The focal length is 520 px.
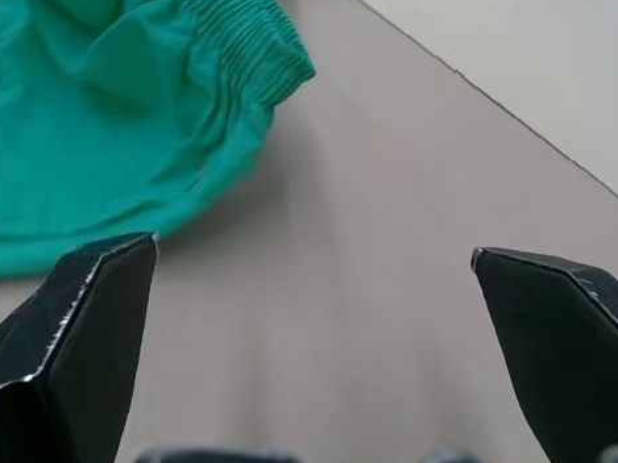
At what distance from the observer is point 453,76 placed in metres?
0.334

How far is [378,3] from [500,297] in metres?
0.327

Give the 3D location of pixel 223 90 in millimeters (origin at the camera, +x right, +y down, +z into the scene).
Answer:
(-36, -60, 217)

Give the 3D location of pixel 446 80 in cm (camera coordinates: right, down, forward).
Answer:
(8.6, -9.5, 33.0)

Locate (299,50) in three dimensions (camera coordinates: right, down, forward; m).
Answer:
(-0.004, -0.072, 0.206)

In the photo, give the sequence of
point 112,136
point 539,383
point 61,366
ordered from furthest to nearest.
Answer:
point 112,136 > point 539,383 > point 61,366

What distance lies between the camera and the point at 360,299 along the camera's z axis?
226mm

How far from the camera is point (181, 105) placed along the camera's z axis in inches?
9.31

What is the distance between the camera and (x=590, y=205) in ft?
0.926

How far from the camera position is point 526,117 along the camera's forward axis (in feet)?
1.048

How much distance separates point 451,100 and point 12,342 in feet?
0.992

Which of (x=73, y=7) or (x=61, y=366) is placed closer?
(x=61, y=366)

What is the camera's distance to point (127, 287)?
8.0cm

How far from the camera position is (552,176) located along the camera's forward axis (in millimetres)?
291

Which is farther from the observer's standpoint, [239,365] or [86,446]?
[239,365]

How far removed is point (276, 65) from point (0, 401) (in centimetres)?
17.3

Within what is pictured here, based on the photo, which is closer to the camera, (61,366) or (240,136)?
(61,366)

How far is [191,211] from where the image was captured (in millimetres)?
218

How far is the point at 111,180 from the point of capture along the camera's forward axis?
24.0 centimetres

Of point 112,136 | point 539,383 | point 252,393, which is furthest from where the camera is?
point 112,136

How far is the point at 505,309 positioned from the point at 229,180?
0.143 meters

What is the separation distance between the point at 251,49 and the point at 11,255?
134 mm

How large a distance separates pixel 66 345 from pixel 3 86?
267mm
